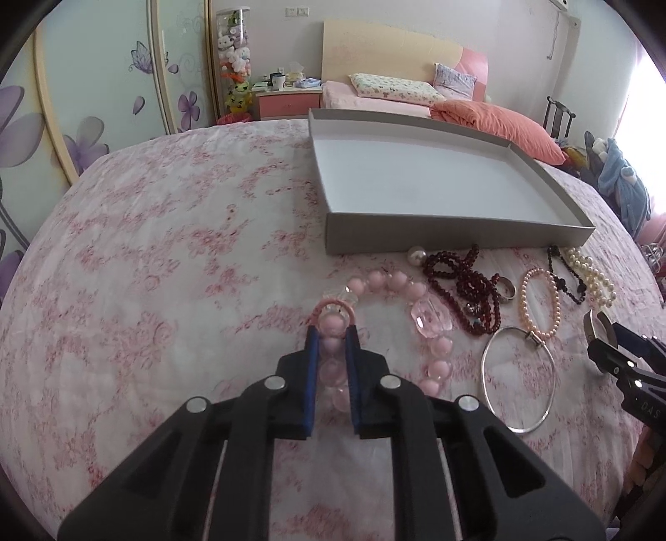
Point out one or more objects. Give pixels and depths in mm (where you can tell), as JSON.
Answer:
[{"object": "bedspread", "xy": [167, 271], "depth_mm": 152}, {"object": "pink bead bracelet", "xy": [433, 316]}, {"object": "single large white pearl", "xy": [416, 255], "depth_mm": 162}]

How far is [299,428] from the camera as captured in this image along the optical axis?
6.2cm

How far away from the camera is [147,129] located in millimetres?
860

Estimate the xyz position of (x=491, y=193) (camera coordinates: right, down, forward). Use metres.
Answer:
(0.180, -0.088, 0.239)

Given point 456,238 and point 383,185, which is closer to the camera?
point 456,238

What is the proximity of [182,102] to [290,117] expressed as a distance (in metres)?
0.794

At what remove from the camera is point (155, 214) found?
0.614 ft

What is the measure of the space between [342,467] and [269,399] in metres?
0.062

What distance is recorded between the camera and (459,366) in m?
0.125

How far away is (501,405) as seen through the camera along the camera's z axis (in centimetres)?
10.9

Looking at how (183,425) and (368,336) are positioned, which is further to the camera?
(368,336)

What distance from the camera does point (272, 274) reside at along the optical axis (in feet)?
0.512

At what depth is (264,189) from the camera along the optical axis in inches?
8.30

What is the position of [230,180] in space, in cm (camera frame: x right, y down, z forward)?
(-9.7, -8.7, 22.0)

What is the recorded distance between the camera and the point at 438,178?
241mm

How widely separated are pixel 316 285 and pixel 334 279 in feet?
0.039

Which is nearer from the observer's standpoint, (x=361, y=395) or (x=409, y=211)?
(x=361, y=395)

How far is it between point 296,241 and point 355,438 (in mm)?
127
